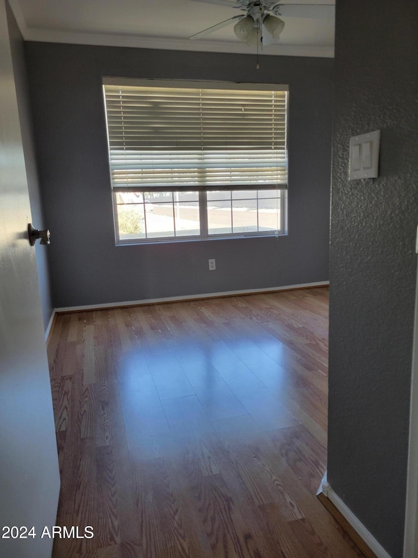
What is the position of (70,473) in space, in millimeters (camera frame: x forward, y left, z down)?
(1686, 586, 824)

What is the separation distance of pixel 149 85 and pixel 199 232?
154cm

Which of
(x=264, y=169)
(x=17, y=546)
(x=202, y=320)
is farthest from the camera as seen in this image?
(x=264, y=169)

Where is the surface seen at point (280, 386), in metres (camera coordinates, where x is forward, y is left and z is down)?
(2.37, -0.43, 0.64)

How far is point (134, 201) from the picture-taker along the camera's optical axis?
13.5 ft

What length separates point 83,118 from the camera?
3811 millimetres

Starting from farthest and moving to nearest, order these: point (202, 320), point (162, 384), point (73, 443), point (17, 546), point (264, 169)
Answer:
point (264, 169)
point (202, 320)
point (162, 384)
point (73, 443)
point (17, 546)

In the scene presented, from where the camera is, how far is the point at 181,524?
55.4 inches

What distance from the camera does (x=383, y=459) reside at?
1191 mm

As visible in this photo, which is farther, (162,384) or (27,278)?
(162,384)

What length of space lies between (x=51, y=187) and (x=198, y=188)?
1460 mm

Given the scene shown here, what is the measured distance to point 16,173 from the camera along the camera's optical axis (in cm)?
122

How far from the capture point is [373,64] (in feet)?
3.56

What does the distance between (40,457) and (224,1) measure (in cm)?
273

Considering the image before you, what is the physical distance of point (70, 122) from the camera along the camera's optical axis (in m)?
3.78

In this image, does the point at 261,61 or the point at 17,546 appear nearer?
the point at 17,546

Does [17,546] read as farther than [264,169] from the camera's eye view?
No

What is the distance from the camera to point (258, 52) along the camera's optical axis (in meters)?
4.10

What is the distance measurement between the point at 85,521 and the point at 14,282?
95cm

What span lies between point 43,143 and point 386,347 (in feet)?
12.0

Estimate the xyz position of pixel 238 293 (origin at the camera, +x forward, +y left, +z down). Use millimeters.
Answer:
(4512, -338, 163)

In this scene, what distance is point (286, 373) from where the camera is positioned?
2535 mm

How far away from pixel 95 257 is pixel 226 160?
5.62ft
